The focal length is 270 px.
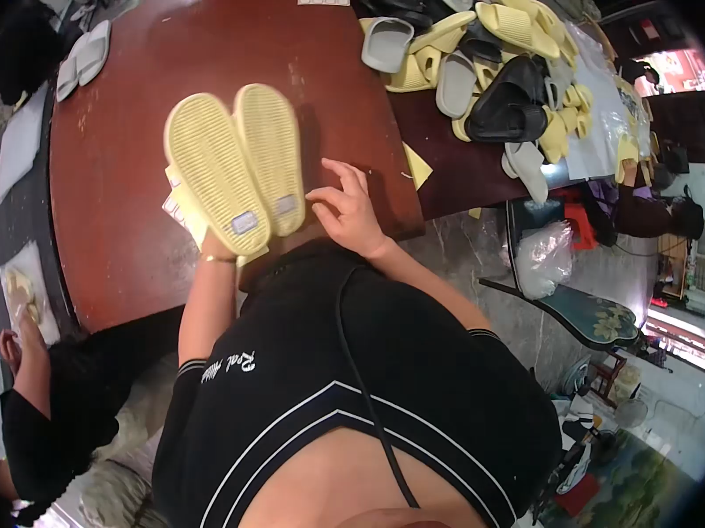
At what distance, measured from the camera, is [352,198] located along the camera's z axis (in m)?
0.371

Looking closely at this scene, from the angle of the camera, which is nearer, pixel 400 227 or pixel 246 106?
pixel 246 106

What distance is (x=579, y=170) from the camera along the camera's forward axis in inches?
31.69

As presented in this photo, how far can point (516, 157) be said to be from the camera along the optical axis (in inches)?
25.68

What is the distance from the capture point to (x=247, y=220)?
0.360 metres

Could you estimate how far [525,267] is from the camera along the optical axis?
1170 mm

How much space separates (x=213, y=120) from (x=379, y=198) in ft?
1.235

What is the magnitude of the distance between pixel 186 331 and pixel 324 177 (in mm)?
391

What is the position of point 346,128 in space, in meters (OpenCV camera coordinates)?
(-0.011, -0.287, 0.525)

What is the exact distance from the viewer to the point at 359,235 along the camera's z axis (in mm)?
376

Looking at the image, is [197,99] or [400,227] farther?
[400,227]

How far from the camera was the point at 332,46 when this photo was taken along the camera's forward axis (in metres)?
0.482

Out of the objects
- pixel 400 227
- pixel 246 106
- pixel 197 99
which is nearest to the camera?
pixel 197 99

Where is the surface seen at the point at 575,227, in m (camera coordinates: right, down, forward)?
(1.392, -0.234, 1.254)

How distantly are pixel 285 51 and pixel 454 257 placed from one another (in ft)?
4.883

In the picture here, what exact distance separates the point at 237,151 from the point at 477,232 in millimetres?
1654

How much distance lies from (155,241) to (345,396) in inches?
21.93

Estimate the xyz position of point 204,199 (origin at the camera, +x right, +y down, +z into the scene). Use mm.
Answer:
(-194, -86, 313)

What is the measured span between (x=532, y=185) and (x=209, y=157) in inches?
33.35

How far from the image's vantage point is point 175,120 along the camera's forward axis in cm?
25.7

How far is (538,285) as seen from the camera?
3.833ft

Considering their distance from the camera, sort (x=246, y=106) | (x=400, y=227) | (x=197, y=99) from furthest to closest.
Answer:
(x=400, y=227) → (x=246, y=106) → (x=197, y=99)
